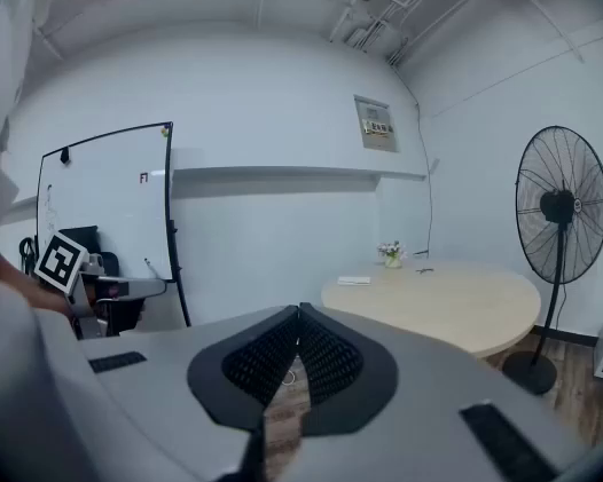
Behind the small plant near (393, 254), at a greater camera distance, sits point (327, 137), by 16.0 cm.
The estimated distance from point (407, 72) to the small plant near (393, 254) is 232.6 cm.
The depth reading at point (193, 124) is 87.8 cm.
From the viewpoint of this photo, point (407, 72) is 135.3 cm away.
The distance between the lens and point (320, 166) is 115.9 cm.
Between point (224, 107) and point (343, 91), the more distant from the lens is point (343, 91).
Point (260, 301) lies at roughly 123.1 cm from the camera.
